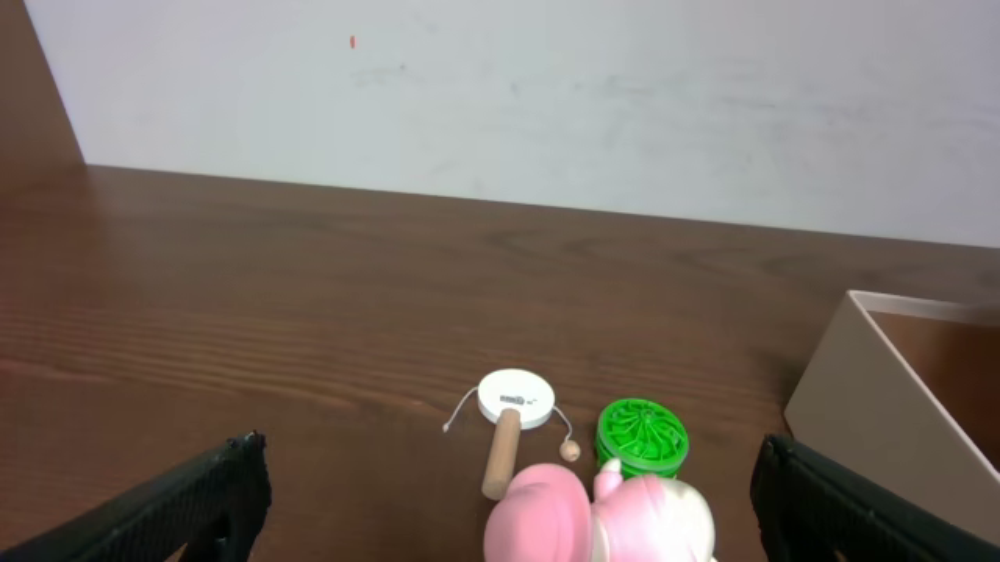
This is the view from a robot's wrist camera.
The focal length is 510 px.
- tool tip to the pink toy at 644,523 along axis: 8.3 centimetres
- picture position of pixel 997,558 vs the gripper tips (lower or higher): Lower
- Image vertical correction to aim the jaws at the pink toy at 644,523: Down
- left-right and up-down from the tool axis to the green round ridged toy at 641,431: Right 7.9 centimetres, then down 13.3 centimetres
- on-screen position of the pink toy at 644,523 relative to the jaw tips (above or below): Below
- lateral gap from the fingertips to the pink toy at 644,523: Right 6.3 centimetres
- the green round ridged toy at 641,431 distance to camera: 29.1 centimetres
